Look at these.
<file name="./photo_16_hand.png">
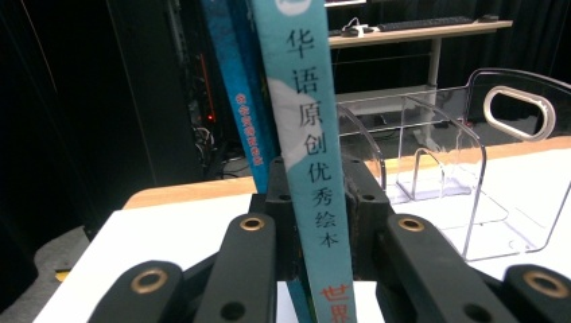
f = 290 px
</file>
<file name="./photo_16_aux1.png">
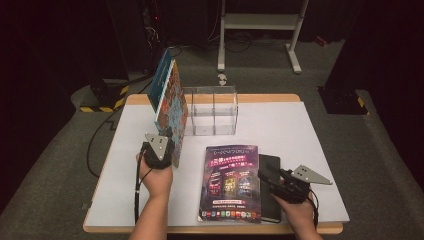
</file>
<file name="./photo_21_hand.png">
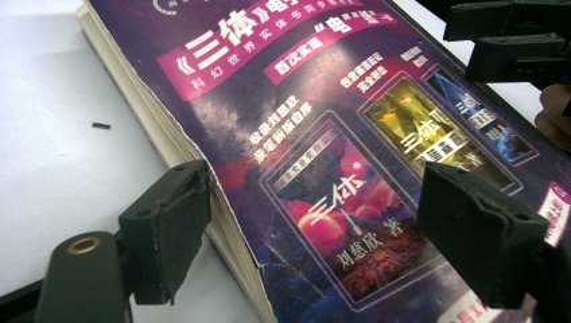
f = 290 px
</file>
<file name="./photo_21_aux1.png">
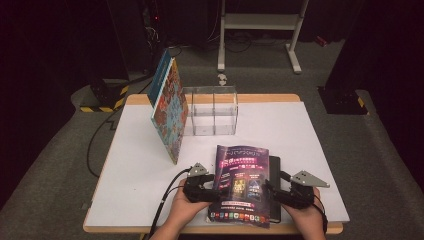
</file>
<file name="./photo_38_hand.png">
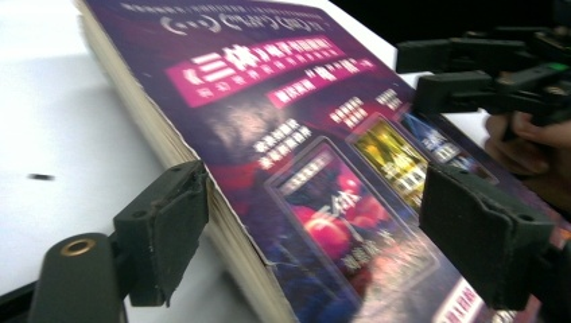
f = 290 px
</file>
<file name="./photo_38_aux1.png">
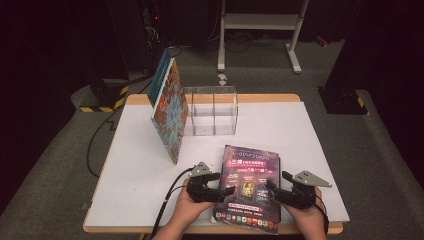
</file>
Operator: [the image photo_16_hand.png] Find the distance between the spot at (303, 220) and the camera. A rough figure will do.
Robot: 74 millimetres
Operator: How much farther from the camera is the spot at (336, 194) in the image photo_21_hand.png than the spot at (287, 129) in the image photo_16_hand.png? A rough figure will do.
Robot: 57 millimetres
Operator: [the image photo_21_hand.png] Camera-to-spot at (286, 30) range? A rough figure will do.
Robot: 160 millimetres
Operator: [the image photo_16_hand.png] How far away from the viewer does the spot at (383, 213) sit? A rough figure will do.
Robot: 82 millimetres
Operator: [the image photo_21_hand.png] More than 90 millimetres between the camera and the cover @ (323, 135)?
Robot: yes
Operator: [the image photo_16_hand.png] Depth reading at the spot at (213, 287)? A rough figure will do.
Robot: 54 millimetres
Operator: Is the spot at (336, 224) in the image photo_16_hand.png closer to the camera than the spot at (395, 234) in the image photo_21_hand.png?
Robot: yes
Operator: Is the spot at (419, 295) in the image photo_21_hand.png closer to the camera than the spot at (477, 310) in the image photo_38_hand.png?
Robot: yes
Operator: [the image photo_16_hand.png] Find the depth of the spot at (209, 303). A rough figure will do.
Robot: 50 millimetres
